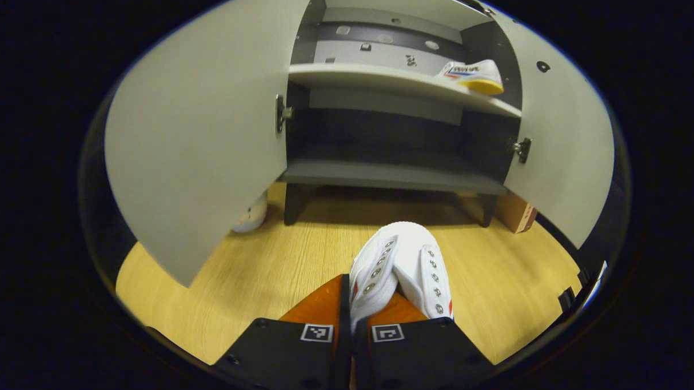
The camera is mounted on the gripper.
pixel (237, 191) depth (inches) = 6.1
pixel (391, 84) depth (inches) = 11.4
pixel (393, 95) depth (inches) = 16.5
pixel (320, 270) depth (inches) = 9.9
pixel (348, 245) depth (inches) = 11.8
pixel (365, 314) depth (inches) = 3.1
